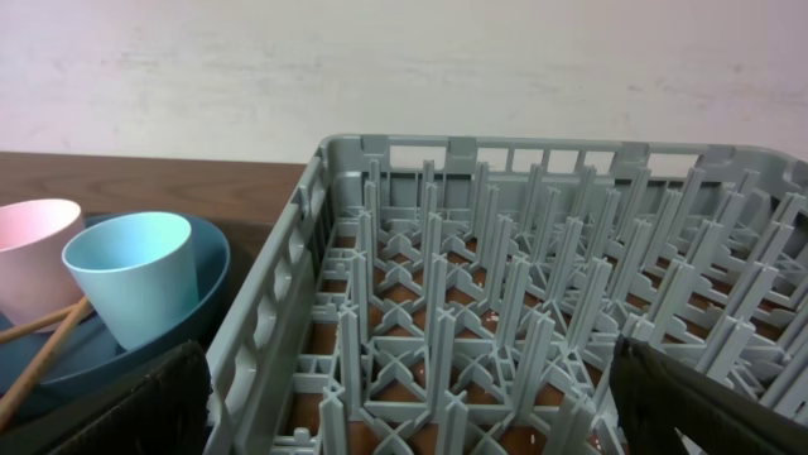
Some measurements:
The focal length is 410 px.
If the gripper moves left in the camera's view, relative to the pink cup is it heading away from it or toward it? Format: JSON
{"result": "toward it"}

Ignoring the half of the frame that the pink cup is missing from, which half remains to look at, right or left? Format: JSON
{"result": "left"}

